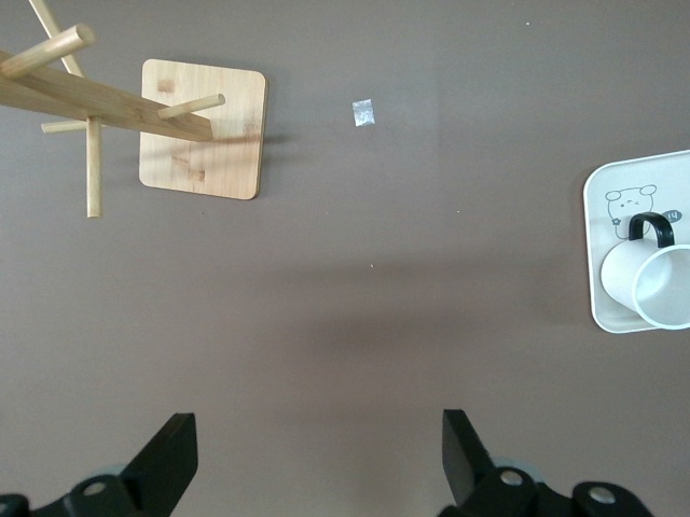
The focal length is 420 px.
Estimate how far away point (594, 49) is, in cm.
48.4
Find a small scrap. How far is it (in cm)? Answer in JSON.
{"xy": [363, 111], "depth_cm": 52.0}
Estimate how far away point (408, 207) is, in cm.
53.8
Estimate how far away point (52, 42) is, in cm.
21.8
